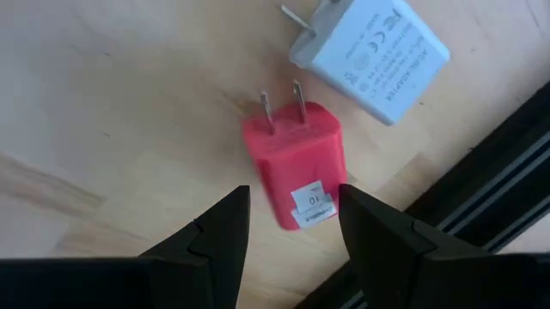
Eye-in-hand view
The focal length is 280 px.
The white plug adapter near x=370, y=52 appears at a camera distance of 9.6cm.
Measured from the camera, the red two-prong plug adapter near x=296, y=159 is 9.7cm away.
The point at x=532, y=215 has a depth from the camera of 17.8cm.
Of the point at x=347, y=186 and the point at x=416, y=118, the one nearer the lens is the point at x=347, y=186.
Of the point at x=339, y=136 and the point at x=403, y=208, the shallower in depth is the point at x=339, y=136.
